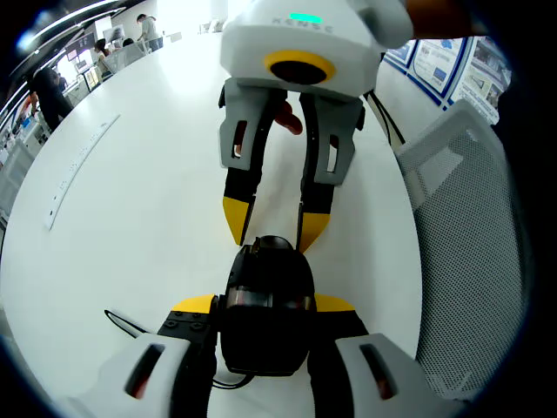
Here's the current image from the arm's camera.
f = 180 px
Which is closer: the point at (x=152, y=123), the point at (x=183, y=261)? point at (x=183, y=261)
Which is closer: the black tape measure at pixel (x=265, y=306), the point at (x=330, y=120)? black tape measure at pixel (x=265, y=306)
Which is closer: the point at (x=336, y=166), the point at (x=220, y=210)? point at (x=336, y=166)
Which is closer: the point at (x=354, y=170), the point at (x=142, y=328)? point at (x=142, y=328)
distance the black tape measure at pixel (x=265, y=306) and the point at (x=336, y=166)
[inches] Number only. 3.7
